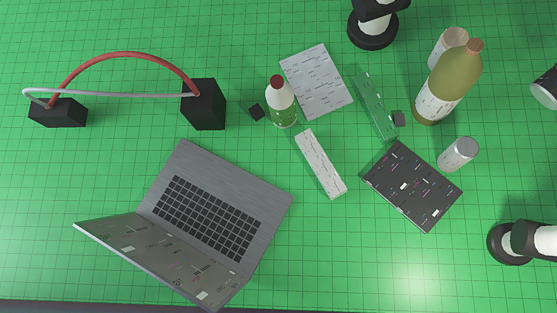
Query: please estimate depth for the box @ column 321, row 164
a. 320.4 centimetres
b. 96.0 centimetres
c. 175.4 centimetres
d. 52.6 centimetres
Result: b.
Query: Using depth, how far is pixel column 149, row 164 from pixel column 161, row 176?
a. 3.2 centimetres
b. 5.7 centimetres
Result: b.
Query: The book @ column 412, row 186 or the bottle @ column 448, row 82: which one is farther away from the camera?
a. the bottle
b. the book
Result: b.
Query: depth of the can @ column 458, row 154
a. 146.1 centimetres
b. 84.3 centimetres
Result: b.
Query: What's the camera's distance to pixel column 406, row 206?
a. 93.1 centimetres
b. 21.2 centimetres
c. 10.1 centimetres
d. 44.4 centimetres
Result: a.
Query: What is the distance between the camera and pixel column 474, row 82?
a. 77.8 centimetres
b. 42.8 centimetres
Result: a.
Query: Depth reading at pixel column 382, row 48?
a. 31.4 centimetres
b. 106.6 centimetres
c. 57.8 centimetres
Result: b.
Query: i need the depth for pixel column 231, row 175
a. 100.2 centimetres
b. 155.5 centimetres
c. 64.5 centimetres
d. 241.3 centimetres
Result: a.
